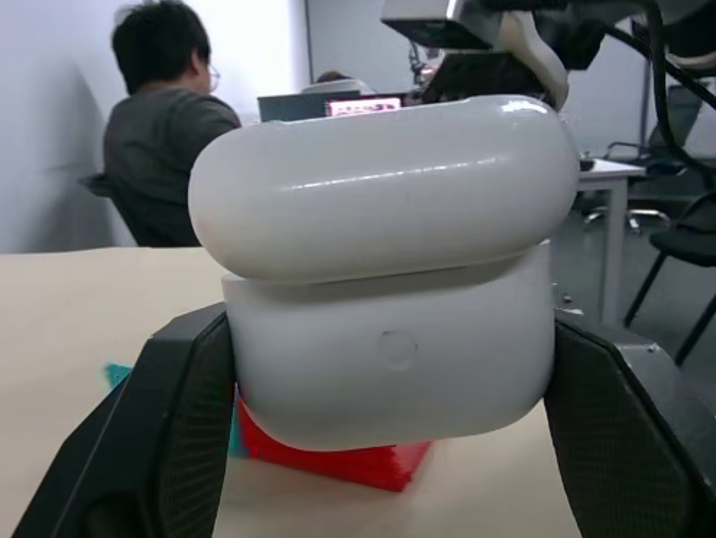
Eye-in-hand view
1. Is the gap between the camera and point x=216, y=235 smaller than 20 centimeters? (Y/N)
Y
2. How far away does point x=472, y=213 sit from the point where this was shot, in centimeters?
7.6 centimeters
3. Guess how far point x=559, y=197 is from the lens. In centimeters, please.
7.8 centimeters
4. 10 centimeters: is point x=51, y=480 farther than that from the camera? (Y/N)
N
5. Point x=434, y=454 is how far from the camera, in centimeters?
24.5 centimeters
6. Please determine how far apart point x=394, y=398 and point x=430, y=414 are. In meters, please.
0.006 meters
